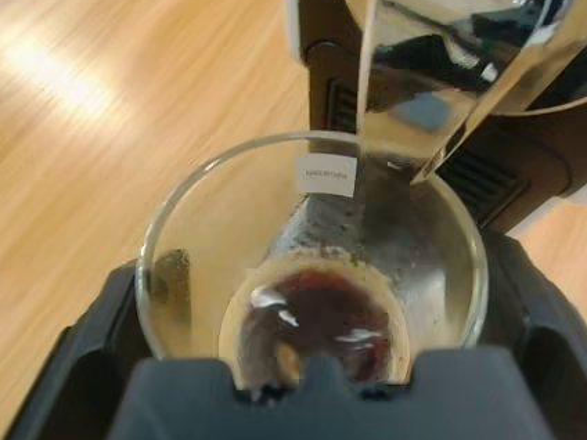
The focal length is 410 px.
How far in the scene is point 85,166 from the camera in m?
0.25

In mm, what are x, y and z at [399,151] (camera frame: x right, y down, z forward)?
(22, -14, 89)

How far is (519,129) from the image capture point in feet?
0.35

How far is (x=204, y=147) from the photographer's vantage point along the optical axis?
0.851ft

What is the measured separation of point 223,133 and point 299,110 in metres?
0.05

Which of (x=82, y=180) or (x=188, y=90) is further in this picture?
(x=188, y=90)

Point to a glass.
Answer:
(313, 262)

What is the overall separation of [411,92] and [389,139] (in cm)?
1.2

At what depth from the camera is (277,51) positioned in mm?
289

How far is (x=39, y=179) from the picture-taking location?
0.25 meters

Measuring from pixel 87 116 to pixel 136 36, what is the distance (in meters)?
0.07

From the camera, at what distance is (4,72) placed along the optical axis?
28.2 centimetres

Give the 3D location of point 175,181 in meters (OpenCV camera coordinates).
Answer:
(-0.070, -0.022, 0.250)

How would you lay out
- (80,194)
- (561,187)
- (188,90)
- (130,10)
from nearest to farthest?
(561,187)
(80,194)
(188,90)
(130,10)

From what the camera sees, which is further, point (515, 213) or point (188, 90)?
point (188, 90)

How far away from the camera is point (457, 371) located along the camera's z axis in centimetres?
5.1

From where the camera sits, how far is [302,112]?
0.27m
